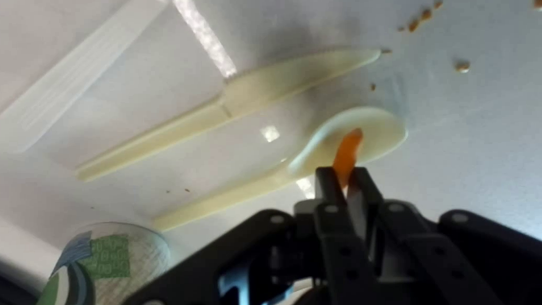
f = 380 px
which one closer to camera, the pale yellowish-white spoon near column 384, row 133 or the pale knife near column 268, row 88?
pale knife
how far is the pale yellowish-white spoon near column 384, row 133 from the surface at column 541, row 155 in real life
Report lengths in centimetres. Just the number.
8.9
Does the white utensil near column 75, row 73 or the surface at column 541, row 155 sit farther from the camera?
surface at column 541, row 155
